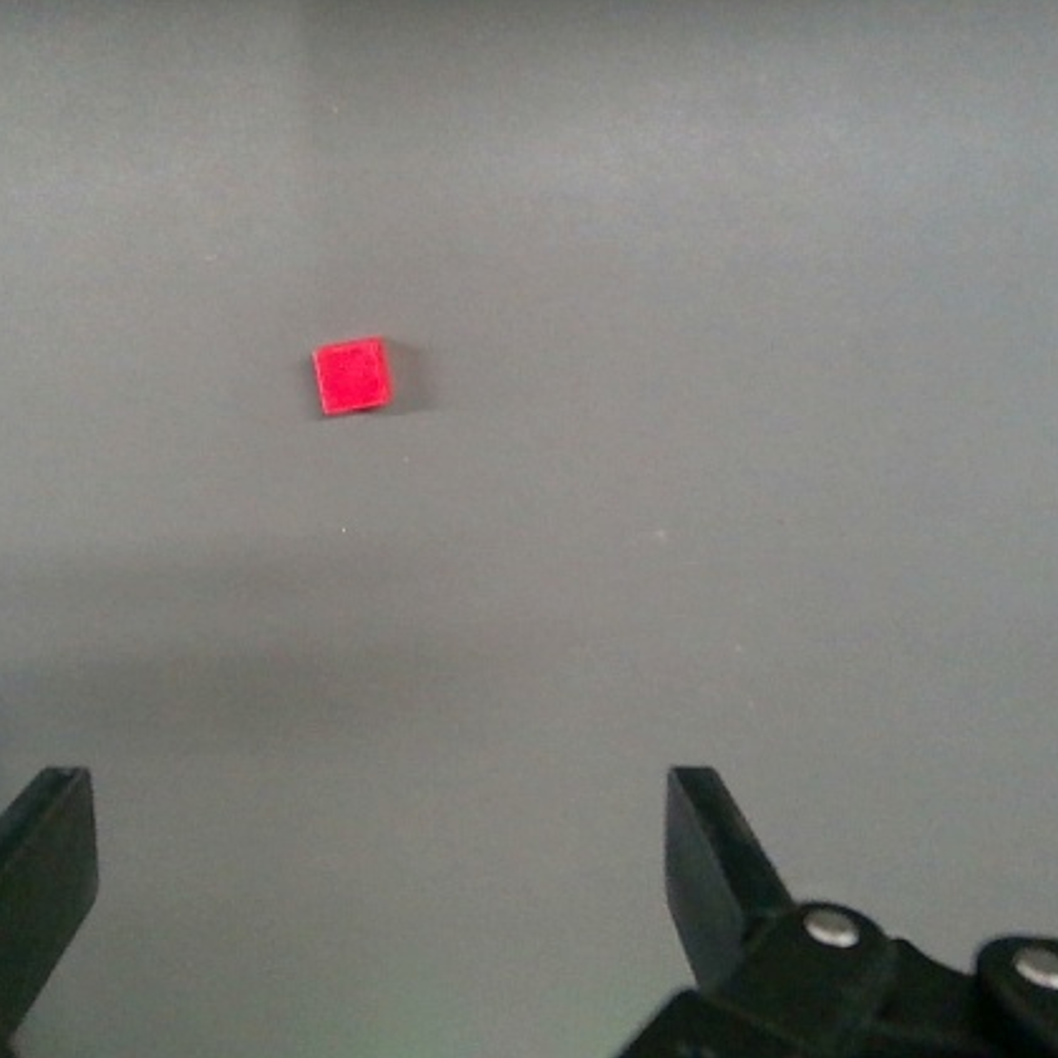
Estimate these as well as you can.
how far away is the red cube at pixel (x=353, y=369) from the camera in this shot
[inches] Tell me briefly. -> In camera coordinates, the red cube at pixel (x=353, y=369) has a depth of 22.1 inches.
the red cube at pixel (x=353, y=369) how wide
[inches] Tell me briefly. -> The real-world width of the red cube at pixel (x=353, y=369) is close to 1.6 inches.
